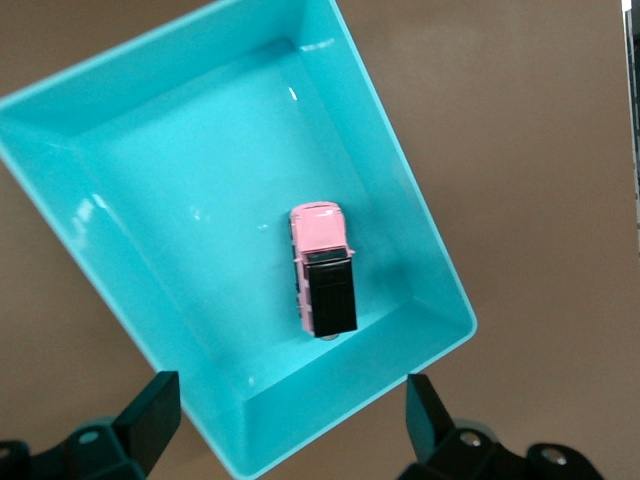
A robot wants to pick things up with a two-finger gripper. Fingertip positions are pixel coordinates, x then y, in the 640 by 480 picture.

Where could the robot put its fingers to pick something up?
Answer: [[283, 271], [353, 260]]

